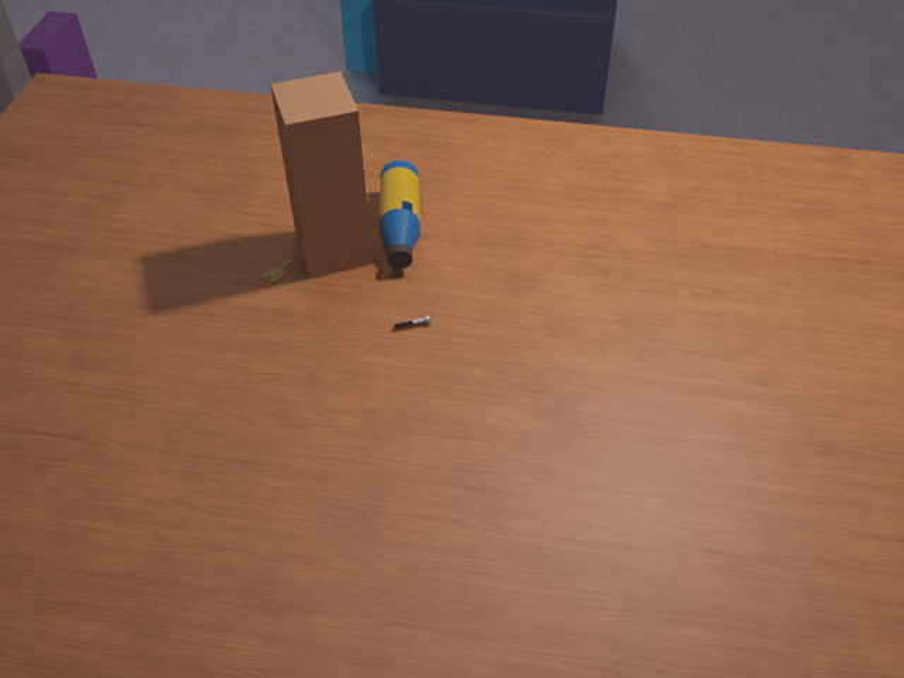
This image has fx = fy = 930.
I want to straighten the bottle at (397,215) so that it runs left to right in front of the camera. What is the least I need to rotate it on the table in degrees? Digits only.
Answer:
88
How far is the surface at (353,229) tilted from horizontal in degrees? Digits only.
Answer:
90
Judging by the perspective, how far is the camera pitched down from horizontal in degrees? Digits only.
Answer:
48
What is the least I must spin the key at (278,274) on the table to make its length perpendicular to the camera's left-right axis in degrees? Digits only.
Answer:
37
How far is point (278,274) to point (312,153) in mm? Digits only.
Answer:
187
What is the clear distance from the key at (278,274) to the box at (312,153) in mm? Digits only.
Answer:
12
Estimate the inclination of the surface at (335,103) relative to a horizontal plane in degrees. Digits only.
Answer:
0
